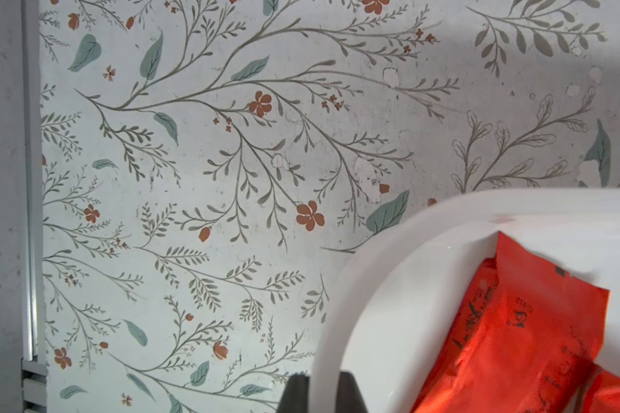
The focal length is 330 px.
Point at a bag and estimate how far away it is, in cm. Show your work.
Pixel: (515, 359)
Edge pixels: (442, 350), (564, 407)
Size in the image = sqrt((564 - 442)^2 + (407 - 350)^2) = 135 px
Real size: about 5.2 cm
Distance from the camera = focal length * real size / size in the image = 330 * 5.2 / 135 = 12.7 cm
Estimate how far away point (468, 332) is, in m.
0.128
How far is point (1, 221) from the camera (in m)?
0.309
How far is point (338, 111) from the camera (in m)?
0.206
